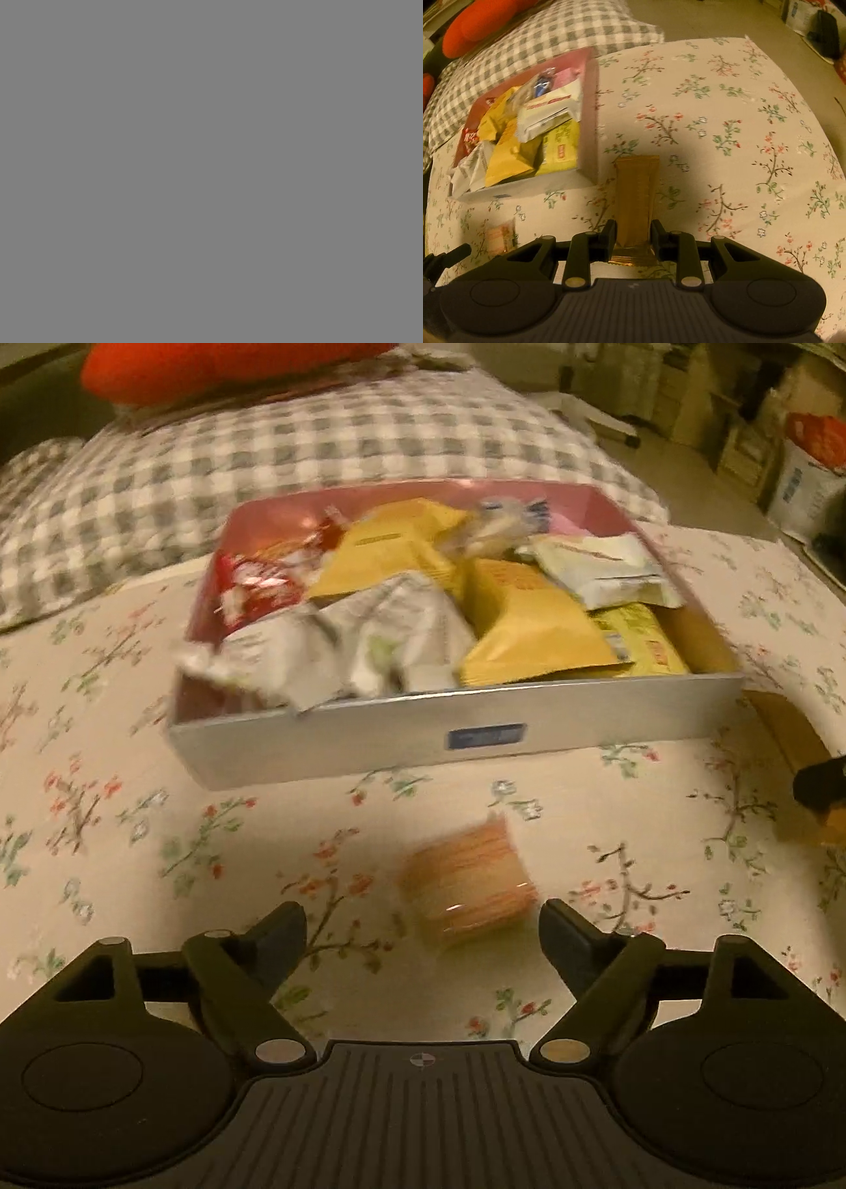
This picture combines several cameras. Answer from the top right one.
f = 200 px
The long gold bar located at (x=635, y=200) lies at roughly 14.9 centimetres from the camera.
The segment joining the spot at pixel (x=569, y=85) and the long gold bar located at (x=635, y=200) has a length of 16.3 centimetres.
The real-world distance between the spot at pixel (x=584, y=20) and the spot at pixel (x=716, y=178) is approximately 32.0 centimetres.
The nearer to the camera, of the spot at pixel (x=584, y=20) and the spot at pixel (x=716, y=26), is the spot at pixel (x=584, y=20).
